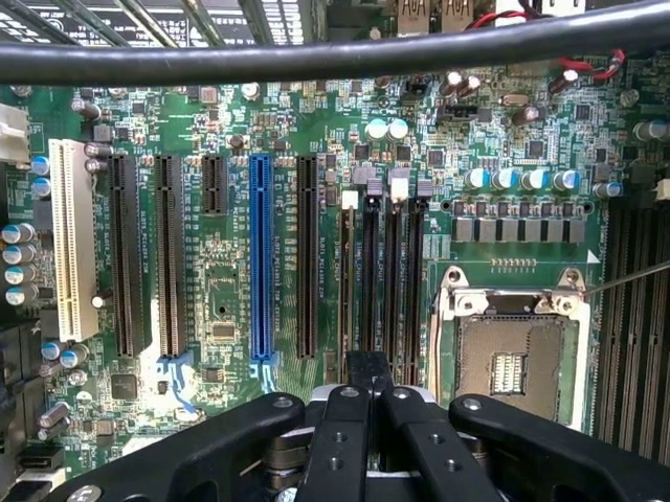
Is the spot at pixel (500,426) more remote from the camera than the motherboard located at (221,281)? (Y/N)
N
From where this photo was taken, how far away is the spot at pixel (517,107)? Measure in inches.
Its depth is about 7.3 inches.
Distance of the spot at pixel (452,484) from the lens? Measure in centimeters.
Around 7.2 centimeters.
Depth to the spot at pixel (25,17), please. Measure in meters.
0.146 meters from the camera.
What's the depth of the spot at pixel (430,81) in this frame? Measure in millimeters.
182 millimeters from the camera.
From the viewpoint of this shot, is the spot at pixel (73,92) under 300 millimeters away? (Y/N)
Y
